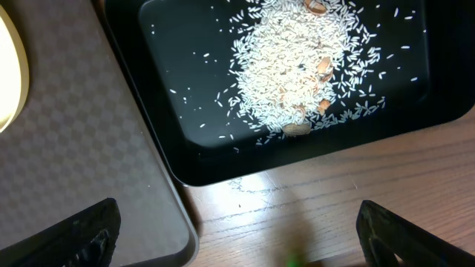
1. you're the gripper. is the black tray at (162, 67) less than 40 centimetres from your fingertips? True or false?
true
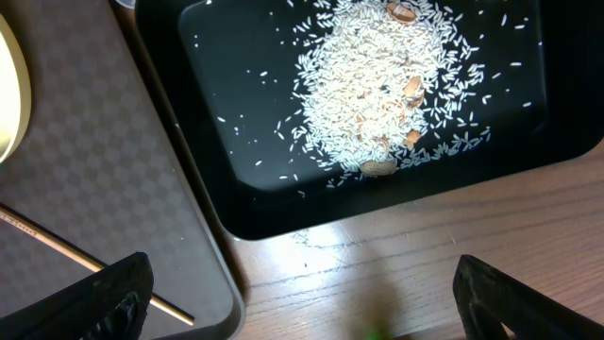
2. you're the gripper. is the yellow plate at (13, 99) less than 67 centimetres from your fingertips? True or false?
true
